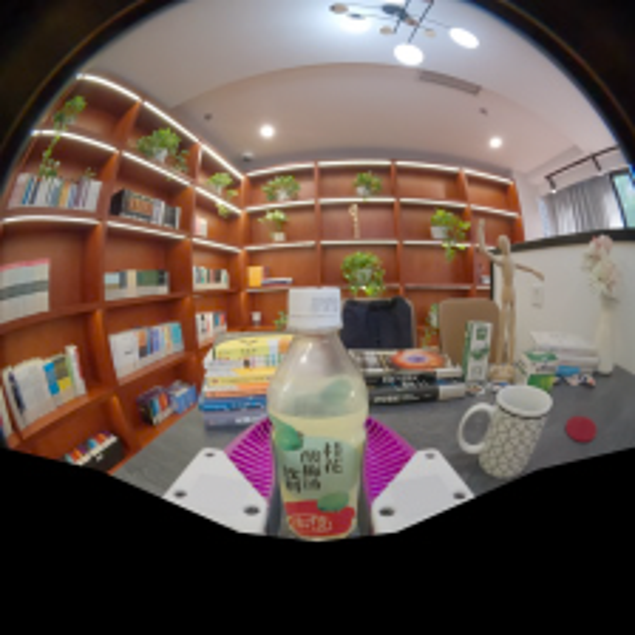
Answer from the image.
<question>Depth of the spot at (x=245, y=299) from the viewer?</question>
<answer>Estimated at 8.7 feet.</answer>
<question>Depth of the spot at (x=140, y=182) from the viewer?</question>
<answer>Estimated at 4.0 feet.</answer>
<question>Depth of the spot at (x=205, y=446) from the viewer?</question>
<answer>Estimated at 0.9 feet.</answer>
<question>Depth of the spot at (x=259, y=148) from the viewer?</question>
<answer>Estimated at 6.9 feet.</answer>
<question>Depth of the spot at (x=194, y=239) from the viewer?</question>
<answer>Estimated at 5.6 feet.</answer>
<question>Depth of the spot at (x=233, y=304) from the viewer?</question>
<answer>Estimated at 8.8 feet.</answer>
